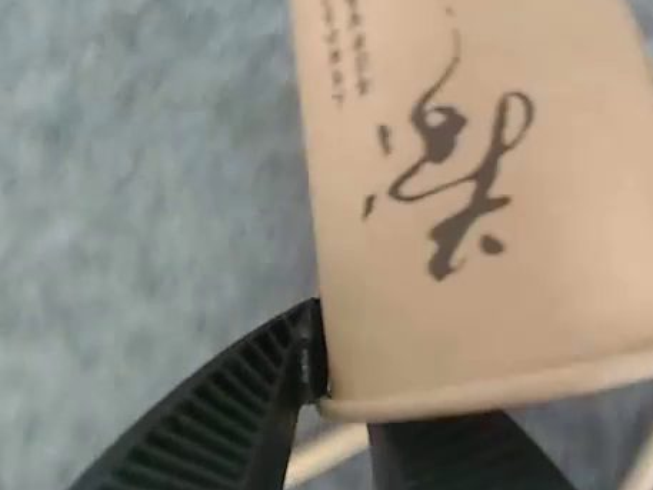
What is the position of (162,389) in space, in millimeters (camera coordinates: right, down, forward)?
(-39, 35, 162)

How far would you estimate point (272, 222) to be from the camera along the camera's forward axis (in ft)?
0.521

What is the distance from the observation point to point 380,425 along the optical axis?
9.8cm

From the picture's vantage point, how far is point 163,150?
0.162 m

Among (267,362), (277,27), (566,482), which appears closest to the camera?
(566,482)

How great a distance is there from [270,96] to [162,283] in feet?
0.173

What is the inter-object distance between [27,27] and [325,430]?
12.3 cm

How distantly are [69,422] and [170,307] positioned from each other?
0.037 meters

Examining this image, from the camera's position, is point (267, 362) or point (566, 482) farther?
point (267, 362)

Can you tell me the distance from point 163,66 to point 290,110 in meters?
0.033

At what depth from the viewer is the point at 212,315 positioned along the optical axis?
0.526 feet

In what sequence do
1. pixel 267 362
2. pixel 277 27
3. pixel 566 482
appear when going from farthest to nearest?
pixel 277 27
pixel 267 362
pixel 566 482

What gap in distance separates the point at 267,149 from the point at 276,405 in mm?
74

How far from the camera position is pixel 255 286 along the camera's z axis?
15.9 cm

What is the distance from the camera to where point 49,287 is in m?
0.165

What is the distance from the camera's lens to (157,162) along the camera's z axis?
162 mm

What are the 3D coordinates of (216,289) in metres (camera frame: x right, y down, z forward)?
(-0.027, 0.011, 0.160)

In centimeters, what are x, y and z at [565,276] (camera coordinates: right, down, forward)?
(3.3, 0.4, 8.7)

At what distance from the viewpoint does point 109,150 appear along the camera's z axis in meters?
0.163

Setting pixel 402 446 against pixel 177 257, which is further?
pixel 177 257

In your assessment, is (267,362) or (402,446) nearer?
(402,446)

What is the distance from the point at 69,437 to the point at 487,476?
11.6 cm

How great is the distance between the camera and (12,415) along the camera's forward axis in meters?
0.166
